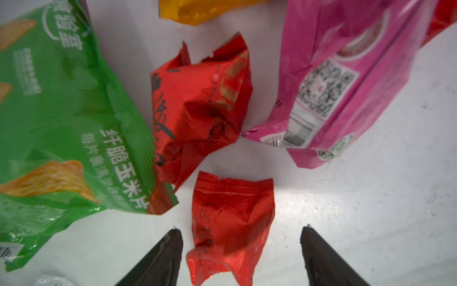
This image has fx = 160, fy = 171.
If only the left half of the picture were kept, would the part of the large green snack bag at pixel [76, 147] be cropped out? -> no
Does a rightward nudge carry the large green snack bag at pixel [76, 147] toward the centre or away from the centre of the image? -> toward the centre
